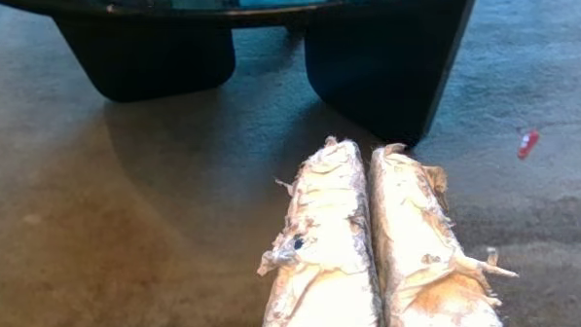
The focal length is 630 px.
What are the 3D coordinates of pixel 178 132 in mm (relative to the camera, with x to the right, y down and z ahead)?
(-188, -49, 1056)

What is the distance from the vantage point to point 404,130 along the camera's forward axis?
95.2cm

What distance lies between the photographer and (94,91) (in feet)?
3.750

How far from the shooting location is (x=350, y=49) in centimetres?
94.0

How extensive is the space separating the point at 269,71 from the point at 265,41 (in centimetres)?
9.3

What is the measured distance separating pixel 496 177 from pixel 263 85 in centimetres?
43.6

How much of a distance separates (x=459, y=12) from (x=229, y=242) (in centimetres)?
43.7

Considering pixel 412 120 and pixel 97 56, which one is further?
pixel 97 56

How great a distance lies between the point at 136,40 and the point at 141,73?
0.237 ft

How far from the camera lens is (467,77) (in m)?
1.110

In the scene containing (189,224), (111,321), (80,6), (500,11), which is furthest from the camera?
(500,11)

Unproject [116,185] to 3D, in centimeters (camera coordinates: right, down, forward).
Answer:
(-27.3, 3.6, 98.4)

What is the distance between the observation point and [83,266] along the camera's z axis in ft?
2.893

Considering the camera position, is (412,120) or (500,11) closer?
(412,120)

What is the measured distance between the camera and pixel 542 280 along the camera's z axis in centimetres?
81.6

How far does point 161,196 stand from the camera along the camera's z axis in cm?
96.2

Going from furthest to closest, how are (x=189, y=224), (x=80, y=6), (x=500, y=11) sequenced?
(x=500, y=11) → (x=189, y=224) → (x=80, y=6)

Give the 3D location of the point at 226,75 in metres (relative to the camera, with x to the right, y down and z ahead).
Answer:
(-0.114, -0.153, 1.118)

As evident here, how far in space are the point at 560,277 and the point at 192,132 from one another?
611 millimetres

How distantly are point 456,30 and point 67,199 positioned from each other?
0.622m

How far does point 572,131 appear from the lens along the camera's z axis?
39.53 inches

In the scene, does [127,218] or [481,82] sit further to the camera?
[481,82]

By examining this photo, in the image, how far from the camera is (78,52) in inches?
40.35
